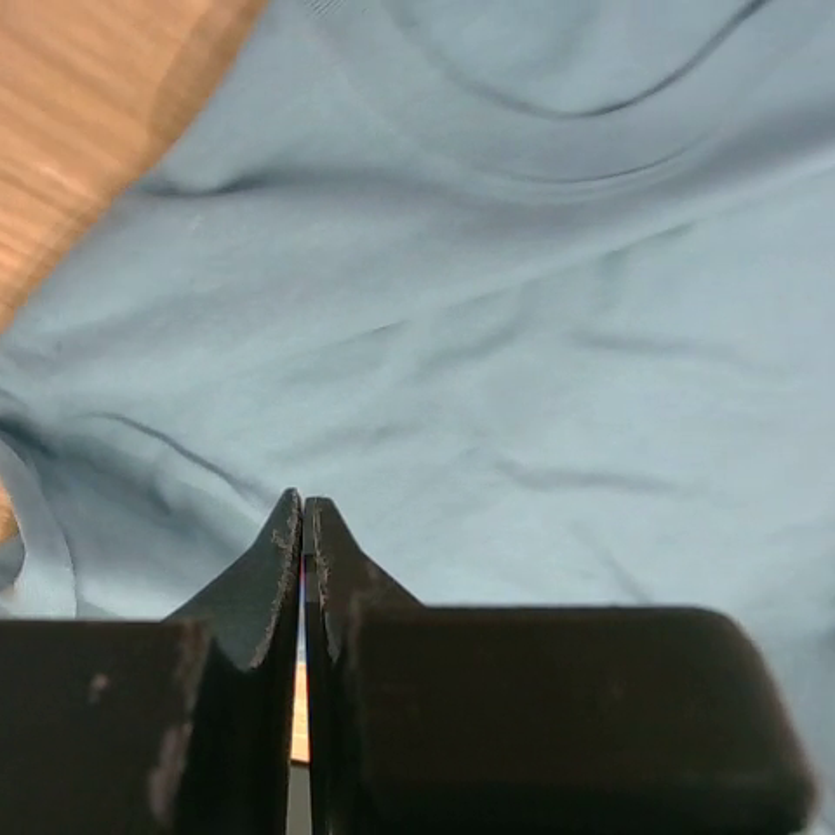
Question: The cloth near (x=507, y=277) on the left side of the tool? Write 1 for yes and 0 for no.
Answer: 0

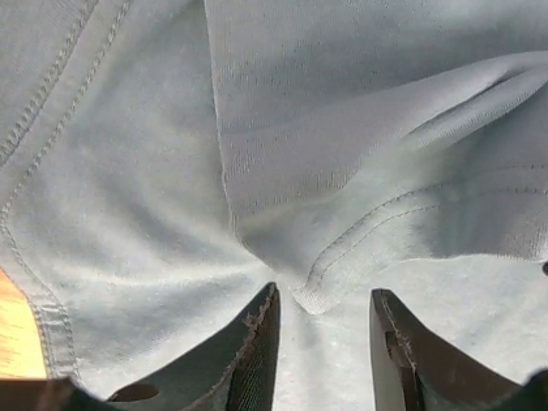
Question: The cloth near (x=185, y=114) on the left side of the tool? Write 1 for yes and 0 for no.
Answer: 1

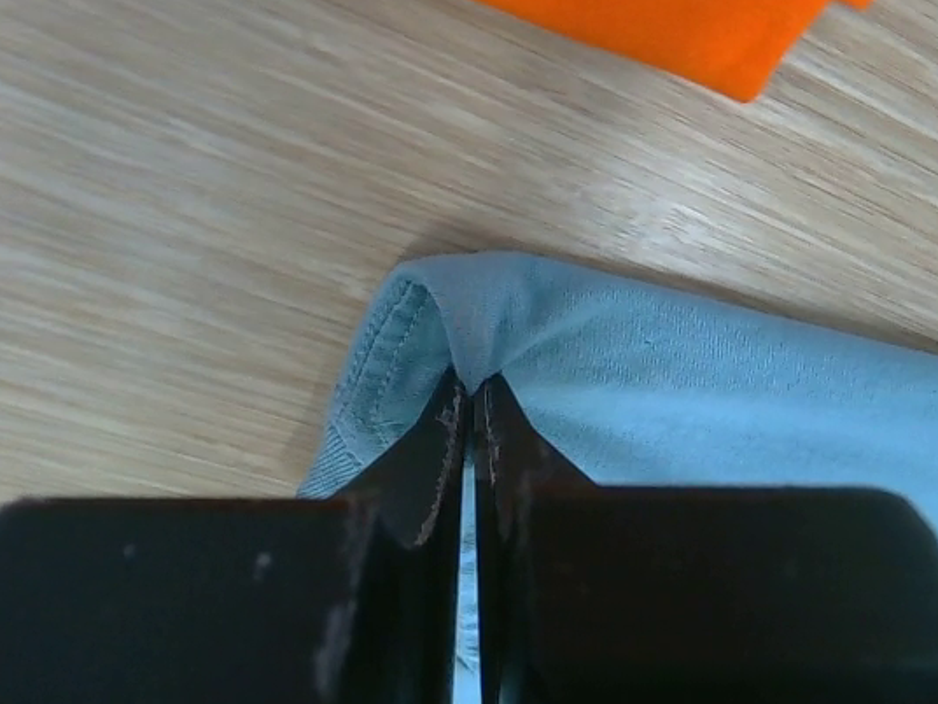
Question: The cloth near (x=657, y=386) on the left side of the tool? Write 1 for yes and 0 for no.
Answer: 0

